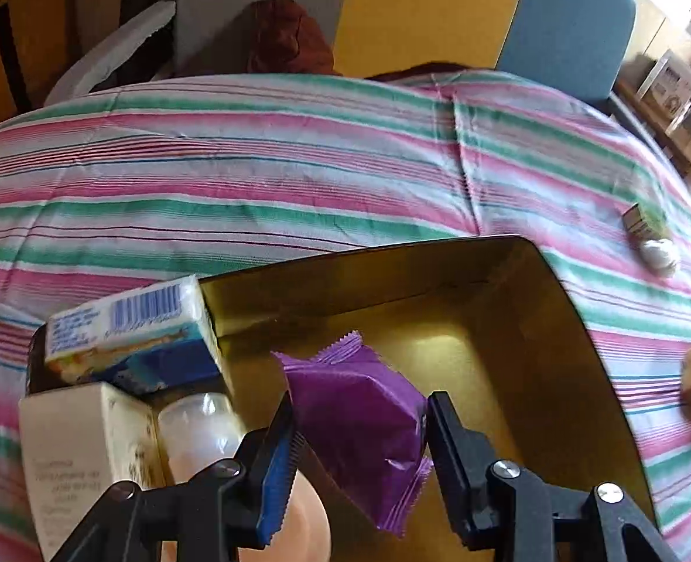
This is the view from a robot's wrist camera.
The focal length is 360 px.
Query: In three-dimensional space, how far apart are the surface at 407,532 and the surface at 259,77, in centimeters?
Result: 38.6
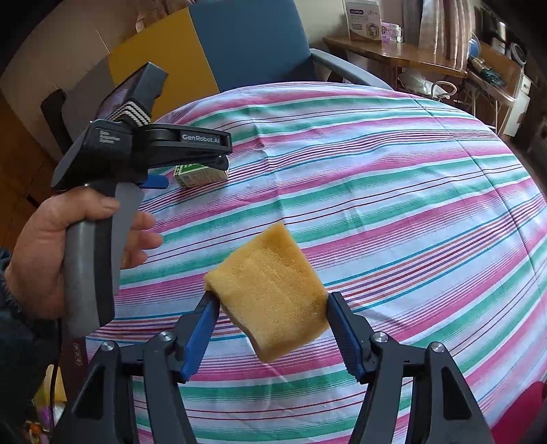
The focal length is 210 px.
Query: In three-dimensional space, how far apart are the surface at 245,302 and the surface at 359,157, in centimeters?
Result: 22.9
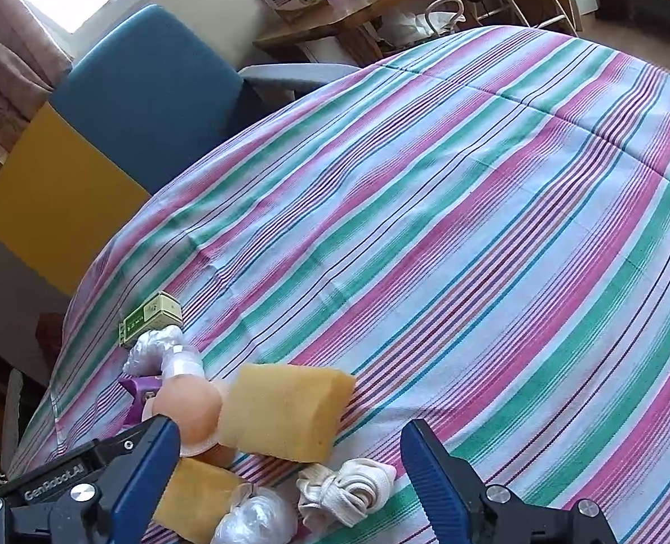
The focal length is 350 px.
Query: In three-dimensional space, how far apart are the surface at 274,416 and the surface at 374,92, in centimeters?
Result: 37.4
